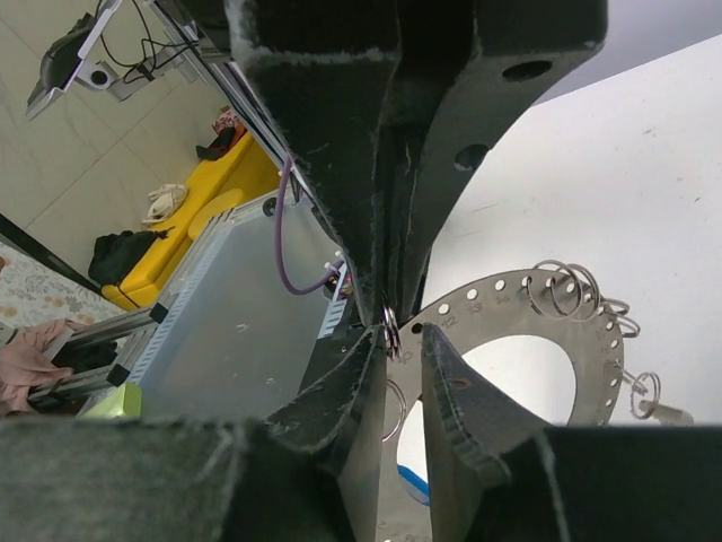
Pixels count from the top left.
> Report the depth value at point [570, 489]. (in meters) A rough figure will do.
0.03 meters
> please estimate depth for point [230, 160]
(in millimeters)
2987 millimeters
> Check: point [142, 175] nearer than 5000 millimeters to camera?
Yes
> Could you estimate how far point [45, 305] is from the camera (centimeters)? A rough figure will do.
232 centimeters
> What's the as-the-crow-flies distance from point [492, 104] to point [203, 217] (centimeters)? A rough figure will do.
269 centimeters
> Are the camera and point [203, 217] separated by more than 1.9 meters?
Yes
